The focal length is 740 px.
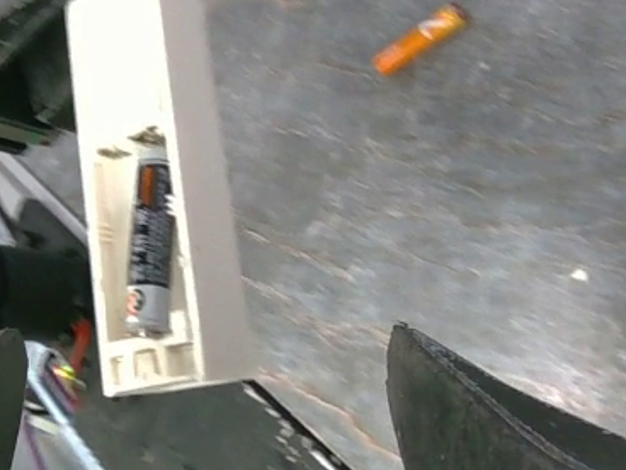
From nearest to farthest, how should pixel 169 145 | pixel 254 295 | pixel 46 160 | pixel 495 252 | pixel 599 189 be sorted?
pixel 169 145 → pixel 599 189 → pixel 495 252 → pixel 254 295 → pixel 46 160

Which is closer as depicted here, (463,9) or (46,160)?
(463,9)

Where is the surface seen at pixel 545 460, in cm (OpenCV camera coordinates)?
(2.6, 2.5, 8.5)

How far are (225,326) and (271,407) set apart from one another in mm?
218

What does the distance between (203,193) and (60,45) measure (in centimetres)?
8.2

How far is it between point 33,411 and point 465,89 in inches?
14.80

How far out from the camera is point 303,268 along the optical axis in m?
0.369

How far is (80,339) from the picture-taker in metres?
0.466

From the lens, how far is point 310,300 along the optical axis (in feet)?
1.191

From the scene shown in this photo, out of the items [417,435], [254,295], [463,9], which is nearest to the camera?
[417,435]

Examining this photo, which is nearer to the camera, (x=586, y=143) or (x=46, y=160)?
(x=586, y=143)

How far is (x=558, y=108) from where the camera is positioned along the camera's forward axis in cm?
29.8

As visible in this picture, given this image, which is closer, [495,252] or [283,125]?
[495,252]

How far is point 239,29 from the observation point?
0.421 m

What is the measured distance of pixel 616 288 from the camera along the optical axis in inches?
10.88

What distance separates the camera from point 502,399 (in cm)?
10.8

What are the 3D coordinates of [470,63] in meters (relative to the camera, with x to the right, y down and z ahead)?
(0.065, -0.072, 0.325)

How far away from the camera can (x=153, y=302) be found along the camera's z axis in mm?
155

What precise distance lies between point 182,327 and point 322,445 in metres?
0.212

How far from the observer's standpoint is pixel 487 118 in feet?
1.037

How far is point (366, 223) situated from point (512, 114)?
80 mm

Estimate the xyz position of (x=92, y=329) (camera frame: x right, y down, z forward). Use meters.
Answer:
(-0.145, 0.062, 0.468)

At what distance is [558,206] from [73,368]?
12.85 inches
